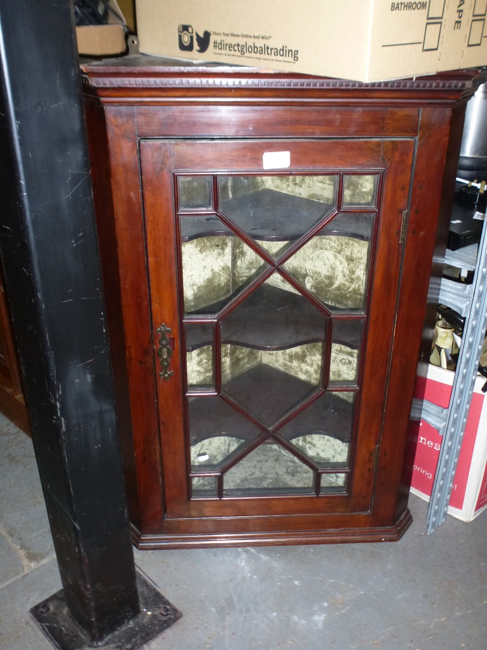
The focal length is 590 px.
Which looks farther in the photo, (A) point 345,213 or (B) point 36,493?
(B) point 36,493

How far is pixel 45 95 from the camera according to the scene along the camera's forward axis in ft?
3.06

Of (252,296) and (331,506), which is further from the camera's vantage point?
(331,506)

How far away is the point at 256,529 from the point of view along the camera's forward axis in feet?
5.61

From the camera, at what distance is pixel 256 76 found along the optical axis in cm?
114

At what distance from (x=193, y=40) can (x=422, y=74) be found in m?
0.45

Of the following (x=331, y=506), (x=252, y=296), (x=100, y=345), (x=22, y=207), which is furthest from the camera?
(x=331, y=506)

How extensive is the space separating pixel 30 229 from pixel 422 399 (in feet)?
3.78

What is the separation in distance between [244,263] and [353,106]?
41 cm

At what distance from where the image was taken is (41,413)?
1.21m

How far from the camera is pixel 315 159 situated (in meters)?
1.26

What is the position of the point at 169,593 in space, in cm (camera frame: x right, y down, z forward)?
(-20, 72, 159)

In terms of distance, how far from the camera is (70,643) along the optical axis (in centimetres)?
144

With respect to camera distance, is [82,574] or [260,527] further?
[260,527]

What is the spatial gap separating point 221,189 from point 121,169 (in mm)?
214

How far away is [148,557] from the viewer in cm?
169

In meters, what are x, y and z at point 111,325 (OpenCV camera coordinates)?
(-0.33, 0.00, 1.46)

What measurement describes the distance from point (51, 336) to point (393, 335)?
2.67 feet

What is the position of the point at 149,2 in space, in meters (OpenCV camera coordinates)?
(-0.20, -0.67, 1.23)

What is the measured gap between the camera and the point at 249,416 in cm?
158

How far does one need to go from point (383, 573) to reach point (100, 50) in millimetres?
1510

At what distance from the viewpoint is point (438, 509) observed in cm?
176

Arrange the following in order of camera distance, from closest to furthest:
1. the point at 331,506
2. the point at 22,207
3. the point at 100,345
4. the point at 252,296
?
the point at 22,207 → the point at 100,345 → the point at 252,296 → the point at 331,506
